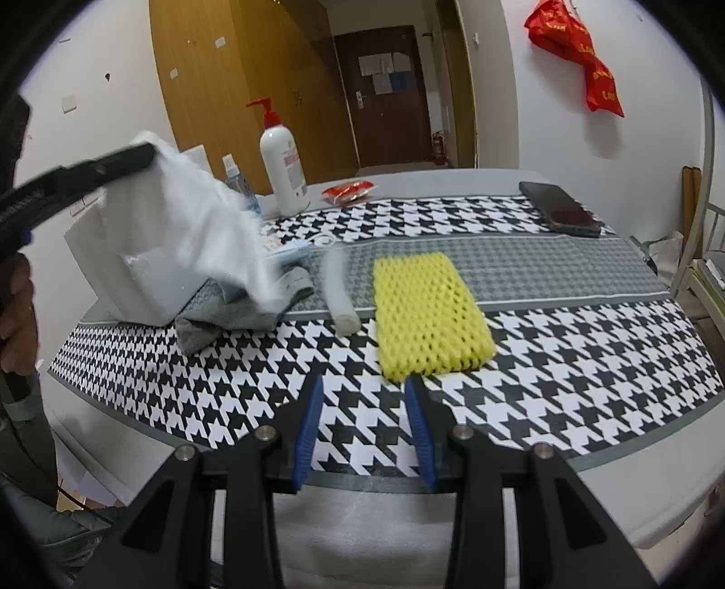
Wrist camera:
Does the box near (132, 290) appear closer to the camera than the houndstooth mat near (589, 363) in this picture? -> no
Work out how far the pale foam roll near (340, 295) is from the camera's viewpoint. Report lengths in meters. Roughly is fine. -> Close to 0.24 meters.
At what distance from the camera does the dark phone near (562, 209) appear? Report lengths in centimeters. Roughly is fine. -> It's about 28 centimeters away.
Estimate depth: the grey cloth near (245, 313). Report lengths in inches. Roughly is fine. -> Approximately 9 inches.
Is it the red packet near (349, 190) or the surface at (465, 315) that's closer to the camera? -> Closer: the surface at (465, 315)
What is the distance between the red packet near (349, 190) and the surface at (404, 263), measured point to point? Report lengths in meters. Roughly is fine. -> It's about 0.22 meters.
